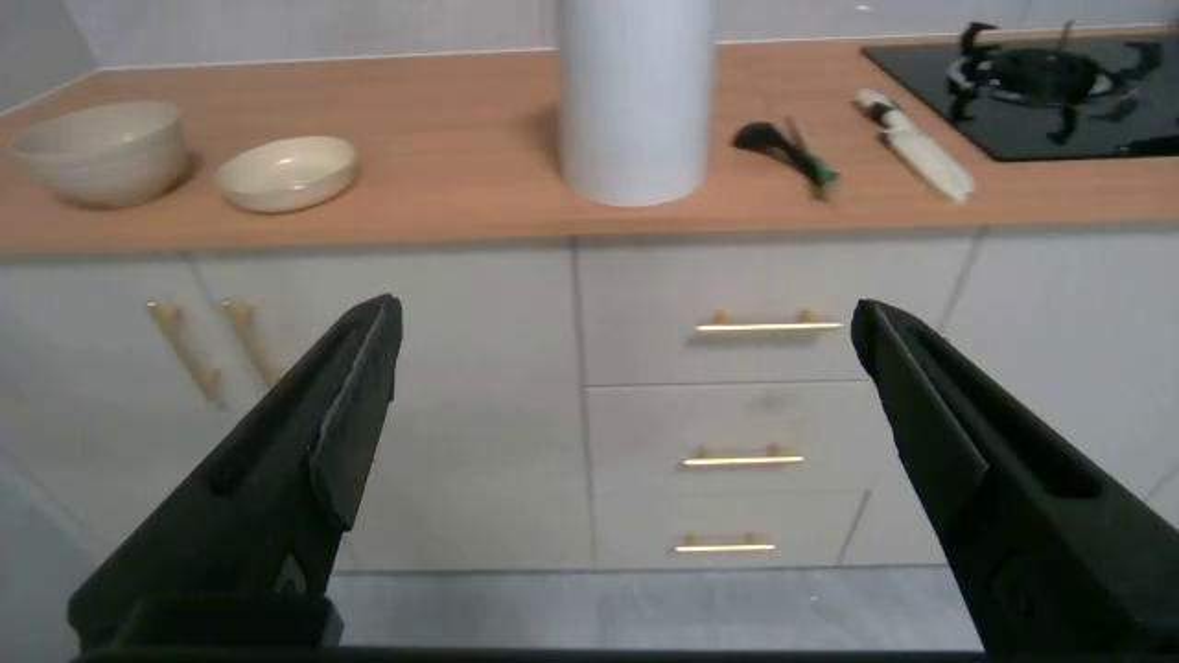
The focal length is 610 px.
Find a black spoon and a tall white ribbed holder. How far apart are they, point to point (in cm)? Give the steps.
Black spoon: pixel (783, 150), depth ~ 61.1 cm
Tall white ribbed holder: pixel (634, 93), depth ~ 49.1 cm
Gap in the image plane ~ 16.1 cm
Depth gap = 61.1 - 49.1 = 12.0 cm
Total distance = sqrt(gap in the image plane**2 + depth gap**2) = sqrt(16.1**2 + 12.0**2) = 20.1 cm
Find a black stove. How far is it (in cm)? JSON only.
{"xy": [1050, 83], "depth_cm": 72.7}
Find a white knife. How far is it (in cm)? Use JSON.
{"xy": [914, 142], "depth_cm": 62.2}
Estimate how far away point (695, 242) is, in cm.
57.1
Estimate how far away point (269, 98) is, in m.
0.86
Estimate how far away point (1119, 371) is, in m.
0.69
